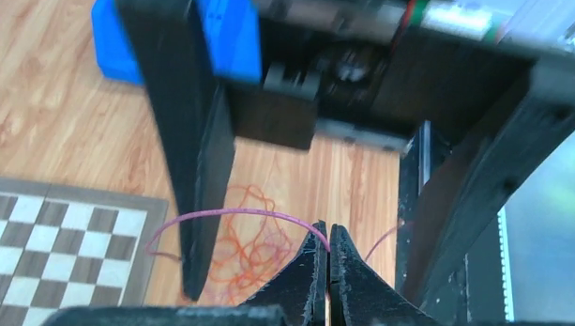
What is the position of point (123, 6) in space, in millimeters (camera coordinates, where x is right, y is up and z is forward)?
(-44, 42, 117)

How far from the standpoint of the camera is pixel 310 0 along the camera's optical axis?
12.6 centimetres

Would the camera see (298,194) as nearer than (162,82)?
No

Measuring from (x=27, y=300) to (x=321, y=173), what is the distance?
1.260ft

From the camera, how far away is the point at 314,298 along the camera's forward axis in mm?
81

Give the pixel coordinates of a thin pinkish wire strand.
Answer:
(246, 210)

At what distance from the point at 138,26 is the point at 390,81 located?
0.263 ft

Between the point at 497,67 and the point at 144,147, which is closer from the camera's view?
the point at 497,67

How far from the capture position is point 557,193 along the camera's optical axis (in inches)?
23.67

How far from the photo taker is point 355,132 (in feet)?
0.618

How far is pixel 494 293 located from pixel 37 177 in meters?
0.631

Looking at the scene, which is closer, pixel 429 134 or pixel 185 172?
pixel 185 172

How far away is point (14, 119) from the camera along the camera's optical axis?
0.603 meters

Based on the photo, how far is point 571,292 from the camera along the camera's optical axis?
0.526m

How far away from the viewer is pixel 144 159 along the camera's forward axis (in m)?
0.588

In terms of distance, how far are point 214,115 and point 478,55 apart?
9.0 centimetres

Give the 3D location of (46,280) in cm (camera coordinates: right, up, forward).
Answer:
(-27.1, -13.4, 48.1)

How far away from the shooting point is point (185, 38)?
12.2cm
